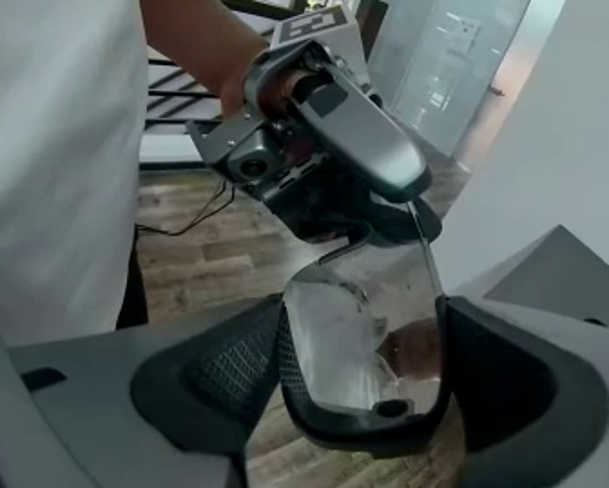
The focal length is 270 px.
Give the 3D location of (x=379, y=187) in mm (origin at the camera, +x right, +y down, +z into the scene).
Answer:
(32, -23, 111)

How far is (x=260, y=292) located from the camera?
1237 mm

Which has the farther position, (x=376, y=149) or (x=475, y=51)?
(x=475, y=51)

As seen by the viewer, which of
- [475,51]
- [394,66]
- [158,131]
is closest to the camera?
[158,131]

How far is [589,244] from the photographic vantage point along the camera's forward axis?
2.134 feet

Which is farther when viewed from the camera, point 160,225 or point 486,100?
point 486,100

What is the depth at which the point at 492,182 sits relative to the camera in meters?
0.93

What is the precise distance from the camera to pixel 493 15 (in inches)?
70.65

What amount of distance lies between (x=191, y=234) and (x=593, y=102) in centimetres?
174.5

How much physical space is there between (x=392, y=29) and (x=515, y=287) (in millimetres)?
4173

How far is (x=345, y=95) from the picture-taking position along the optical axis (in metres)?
0.12

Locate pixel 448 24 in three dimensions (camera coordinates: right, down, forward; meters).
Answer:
(1.704, -2.619, 2.292)

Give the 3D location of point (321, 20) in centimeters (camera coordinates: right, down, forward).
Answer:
(0.6, -15.8, 15.4)

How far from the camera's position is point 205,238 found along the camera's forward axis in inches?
53.22

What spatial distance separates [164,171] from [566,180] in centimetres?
198.0

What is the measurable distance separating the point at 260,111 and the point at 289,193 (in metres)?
0.06

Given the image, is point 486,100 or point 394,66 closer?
point 486,100

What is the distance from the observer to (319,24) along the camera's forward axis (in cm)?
15.2

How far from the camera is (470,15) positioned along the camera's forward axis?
2017 millimetres

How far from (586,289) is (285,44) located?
2.833 ft

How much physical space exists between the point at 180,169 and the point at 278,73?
166.8cm

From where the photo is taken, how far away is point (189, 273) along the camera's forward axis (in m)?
1.21

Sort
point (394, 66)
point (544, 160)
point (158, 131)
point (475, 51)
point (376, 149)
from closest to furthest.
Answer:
point (376, 149) → point (544, 160) → point (158, 131) → point (475, 51) → point (394, 66)
